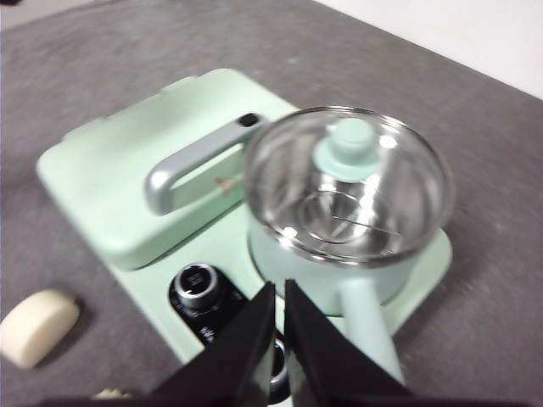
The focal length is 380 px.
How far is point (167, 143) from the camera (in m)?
0.39
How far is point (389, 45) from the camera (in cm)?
71.1
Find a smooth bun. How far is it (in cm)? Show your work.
Position in the image: (38, 326)
Endpoints: (15, 306), (57, 344)
Size in the image = sqrt((57 - 15)^2 + (344 - 306)^2) = 57 px
Actual size ≈ 5.0 cm
Distance = focal length * actual size / size in the image = 380 * 5.0 / 57 = 33.3 cm
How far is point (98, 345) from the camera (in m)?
0.35
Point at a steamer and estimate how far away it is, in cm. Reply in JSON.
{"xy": [348, 191], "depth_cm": 30.5}
